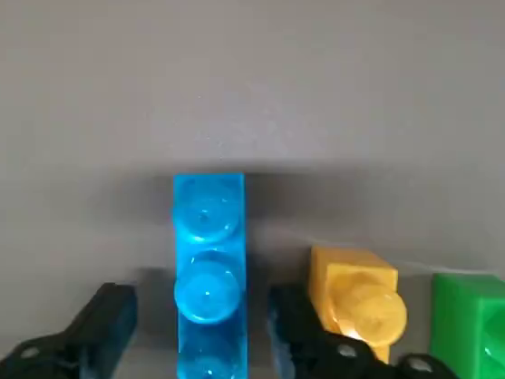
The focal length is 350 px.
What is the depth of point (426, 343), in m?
0.190
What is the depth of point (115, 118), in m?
0.194
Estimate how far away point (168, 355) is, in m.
0.197
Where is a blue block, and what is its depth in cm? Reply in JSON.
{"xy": [208, 200], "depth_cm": 14.1}
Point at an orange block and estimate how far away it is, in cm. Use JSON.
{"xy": [357, 303], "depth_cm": 14.0}
